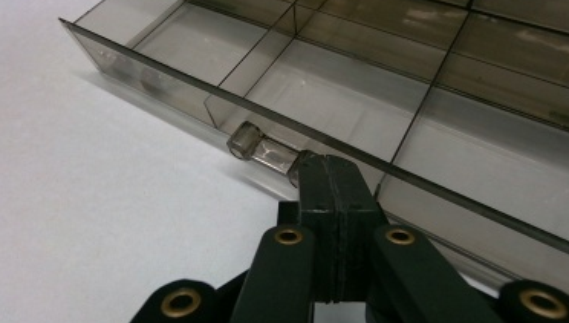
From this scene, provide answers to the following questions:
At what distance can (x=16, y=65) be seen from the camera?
178 mm

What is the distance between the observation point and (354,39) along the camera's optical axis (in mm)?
160

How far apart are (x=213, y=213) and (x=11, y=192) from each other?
0.084 m

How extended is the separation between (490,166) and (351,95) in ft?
0.203

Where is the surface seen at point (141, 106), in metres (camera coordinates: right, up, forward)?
(-0.065, 0.025, 0.154)

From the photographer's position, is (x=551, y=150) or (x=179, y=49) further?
(x=179, y=49)

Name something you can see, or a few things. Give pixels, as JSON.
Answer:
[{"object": "clear tab handle", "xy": [268, 152]}]

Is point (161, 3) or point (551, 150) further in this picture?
point (161, 3)

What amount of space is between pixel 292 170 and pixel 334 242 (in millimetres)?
35

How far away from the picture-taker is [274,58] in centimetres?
15.7

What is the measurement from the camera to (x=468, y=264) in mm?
89

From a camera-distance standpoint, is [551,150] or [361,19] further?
[361,19]

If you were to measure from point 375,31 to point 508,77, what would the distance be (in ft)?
0.205

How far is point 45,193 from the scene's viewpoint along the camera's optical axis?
13.3cm

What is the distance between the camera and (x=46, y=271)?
4.55 inches

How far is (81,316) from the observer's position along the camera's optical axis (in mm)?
107

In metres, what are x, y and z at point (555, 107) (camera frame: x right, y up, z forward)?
(0.110, 0.022, 0.129)

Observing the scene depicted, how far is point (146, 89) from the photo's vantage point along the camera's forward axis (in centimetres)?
15.1
